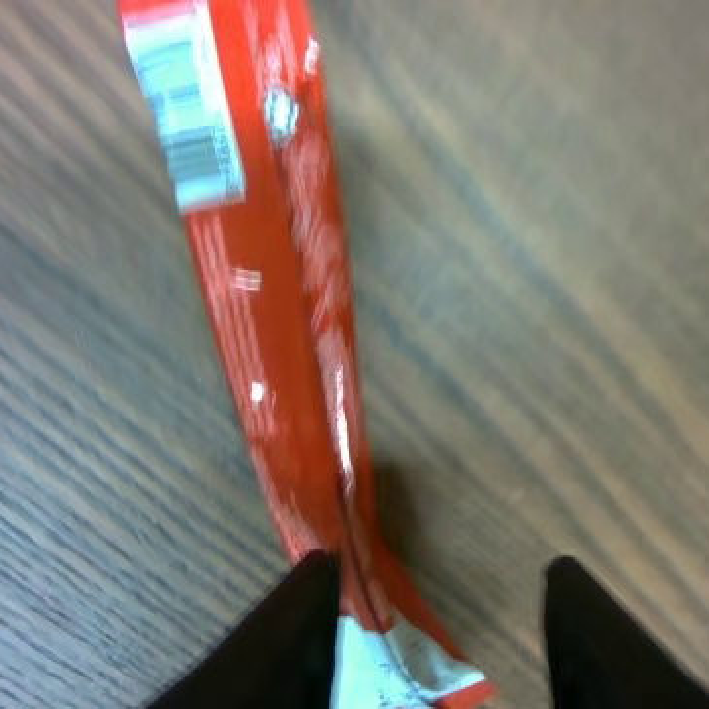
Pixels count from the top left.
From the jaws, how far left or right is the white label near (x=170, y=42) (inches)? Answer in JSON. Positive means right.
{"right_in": -1.9}
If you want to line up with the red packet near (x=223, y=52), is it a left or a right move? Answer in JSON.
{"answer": "left"}
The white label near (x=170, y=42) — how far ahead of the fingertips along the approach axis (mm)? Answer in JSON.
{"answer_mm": 49}
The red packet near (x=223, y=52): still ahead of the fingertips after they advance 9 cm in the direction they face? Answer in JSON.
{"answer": false}
